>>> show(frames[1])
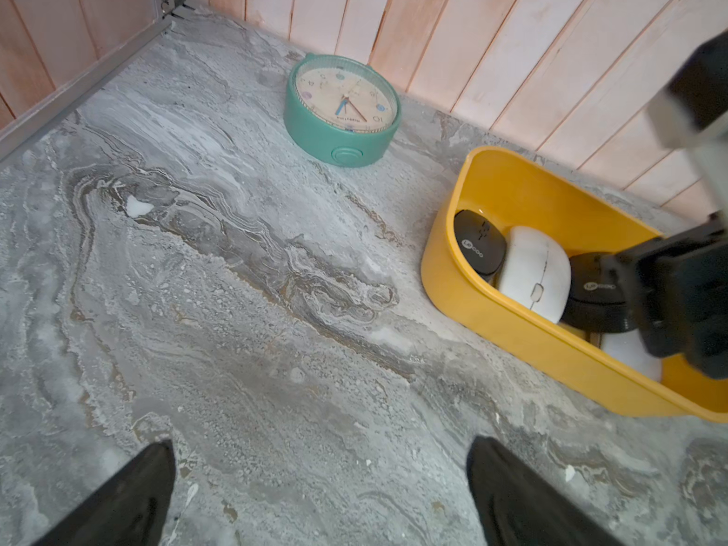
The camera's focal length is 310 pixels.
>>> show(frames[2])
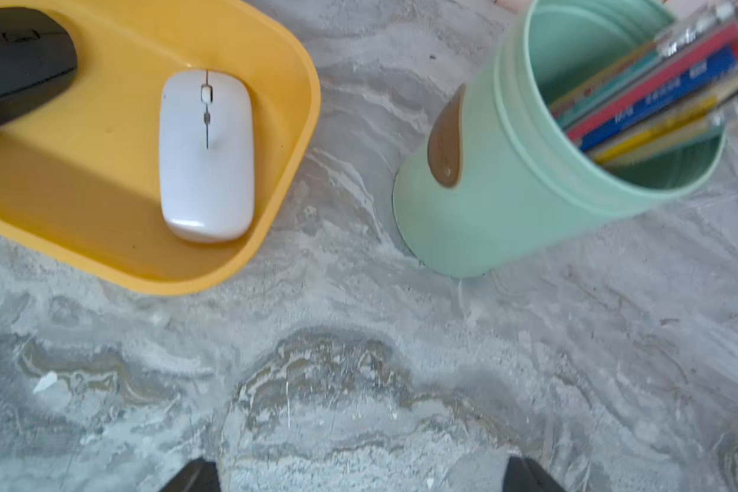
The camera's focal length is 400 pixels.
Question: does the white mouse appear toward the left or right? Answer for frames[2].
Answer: left

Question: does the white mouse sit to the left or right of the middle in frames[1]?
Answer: right

